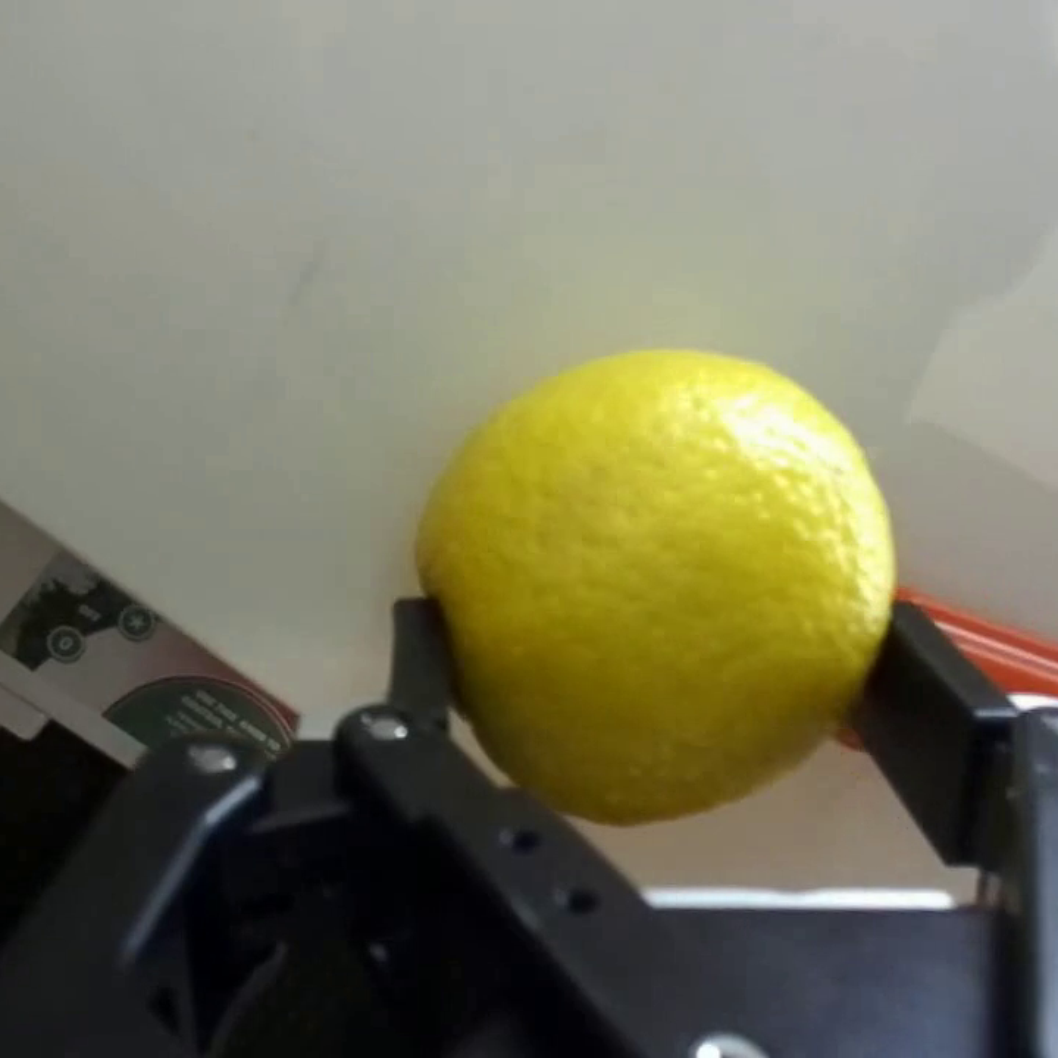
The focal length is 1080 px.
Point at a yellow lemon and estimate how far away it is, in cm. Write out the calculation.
Location: (654, 559)
Edges: (592, 361), (738, 799)
Size in the image = √((738 - 592)² + (799 - 361)²) = 462 px
Physical size ≈ 6.7 cm
Distance from the camera = focal length × physical size / size in the image = 1080 × 6.7 / 462 = 15.7 cm
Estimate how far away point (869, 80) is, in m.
0.173
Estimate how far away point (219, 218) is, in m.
0.166
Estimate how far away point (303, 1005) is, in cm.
114.0
